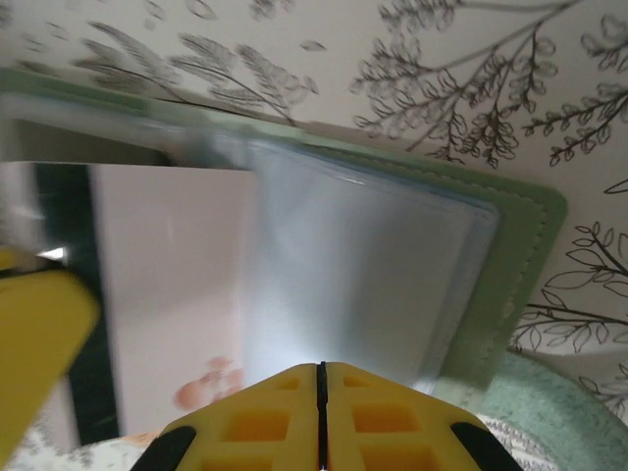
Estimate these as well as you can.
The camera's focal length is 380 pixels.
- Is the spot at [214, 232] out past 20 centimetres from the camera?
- no
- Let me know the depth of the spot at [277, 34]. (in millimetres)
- about 85 millimetres
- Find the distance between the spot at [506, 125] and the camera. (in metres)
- about 0.076 metres
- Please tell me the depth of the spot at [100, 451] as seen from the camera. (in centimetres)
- about 18.9 centimetres
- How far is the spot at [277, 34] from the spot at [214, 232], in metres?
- about 0.050 metres
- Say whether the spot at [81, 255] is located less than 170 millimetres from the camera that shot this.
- yes
